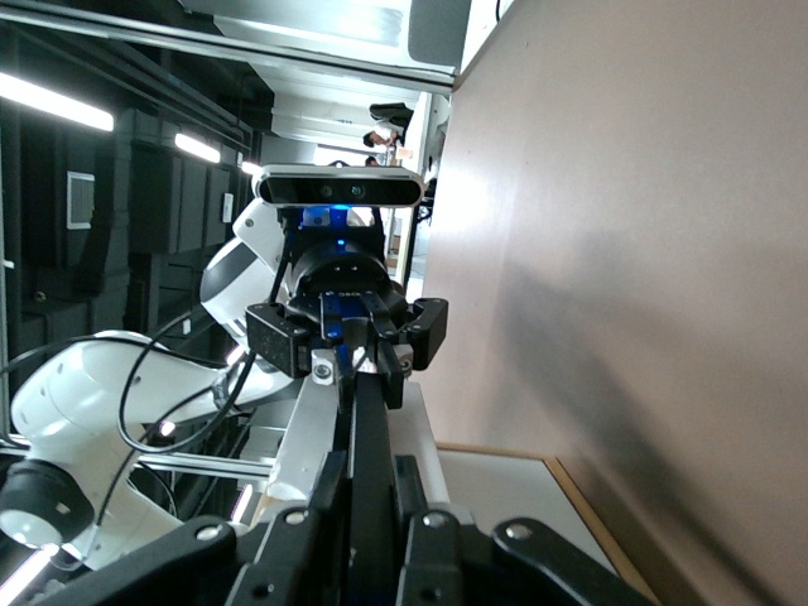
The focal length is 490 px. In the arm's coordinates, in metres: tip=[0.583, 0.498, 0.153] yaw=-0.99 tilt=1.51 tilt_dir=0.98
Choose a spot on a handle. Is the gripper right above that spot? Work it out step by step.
Handle: at (368, 423)
Going straight down, the gripper lands at: (790, 521)
Gap right in the picture ≈ 0.012 m (as if seen from straight overhead; perspective puts the point's pixel left of the landing spot)
Gap up in the picture ≈ 0.016 m
Picture right, in the arm's axes = (cos(yaw), sin(yaw)) = (cos(-0.99), sin(-0.99)) = (0.549, -0.836)
Picture up, in the arm's axes = (-sin(yaw), cos(yaw)) = (0.836, 0.549)
Move = gap right · picture right + gap up · picture up = 0.012 · (0.549, -0.836) + 0.016 · (0.836, 0.549) = (0.020, -0.001) m
Target = tip + move = (0.583, 0.498) + (0.020, -0.001) = (0.603, 0.497) m
Length of the move = √(0.020² + (-0.001)²) = 0.02002 m
Lined up (within 0.02 m)? 0.02002 ≥ 0.02, so no
